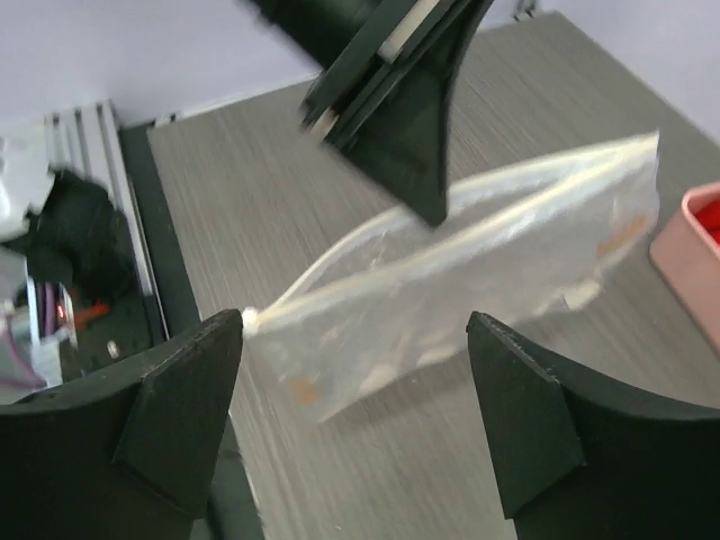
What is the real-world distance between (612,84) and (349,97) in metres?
0.621

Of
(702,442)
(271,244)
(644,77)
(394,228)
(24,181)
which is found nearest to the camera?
(702,442)

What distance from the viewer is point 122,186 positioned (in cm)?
55.0

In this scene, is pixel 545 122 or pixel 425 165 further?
pixel 545 122

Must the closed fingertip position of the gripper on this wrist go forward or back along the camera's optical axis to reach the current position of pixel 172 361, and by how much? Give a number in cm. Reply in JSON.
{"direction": "back", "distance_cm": 5.3}

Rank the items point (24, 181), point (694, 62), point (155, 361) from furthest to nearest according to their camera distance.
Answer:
point (694, 62), point (24, 181), point (155, 361)

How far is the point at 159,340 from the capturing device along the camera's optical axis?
1.444 ft

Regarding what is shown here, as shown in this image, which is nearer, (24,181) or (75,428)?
(75,428)

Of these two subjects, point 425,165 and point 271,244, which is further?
point 271,244

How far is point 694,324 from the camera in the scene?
45.4 cm

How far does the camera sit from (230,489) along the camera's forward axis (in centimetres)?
38.4

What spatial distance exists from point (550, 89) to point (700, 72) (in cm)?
18.3

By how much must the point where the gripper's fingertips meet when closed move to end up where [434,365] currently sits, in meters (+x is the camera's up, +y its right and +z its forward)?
(-0.076, 0.075, 0.285)

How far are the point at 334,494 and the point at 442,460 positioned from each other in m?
0.099

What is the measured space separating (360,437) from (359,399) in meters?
0.033

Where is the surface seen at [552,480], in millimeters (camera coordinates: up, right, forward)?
(-41, 37, 85)

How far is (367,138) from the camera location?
21.7 centimetres

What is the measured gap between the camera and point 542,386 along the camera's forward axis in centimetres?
8.9

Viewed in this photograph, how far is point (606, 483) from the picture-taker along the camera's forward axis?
0.217 ft

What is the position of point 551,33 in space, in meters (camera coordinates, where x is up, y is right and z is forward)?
(0.387, 0.312, 0.715)

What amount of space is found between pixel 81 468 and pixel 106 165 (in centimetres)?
60.7

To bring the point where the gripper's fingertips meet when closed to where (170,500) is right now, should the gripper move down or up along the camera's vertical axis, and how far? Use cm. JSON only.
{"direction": "down", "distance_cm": 3.2}

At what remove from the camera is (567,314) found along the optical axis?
0.461 m

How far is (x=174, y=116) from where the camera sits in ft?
2.234

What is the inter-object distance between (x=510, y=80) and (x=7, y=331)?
0.714 metres

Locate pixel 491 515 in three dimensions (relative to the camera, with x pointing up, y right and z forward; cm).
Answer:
(-20.8, 10.9, 36.8)

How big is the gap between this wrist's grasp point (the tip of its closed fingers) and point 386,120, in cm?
11.1
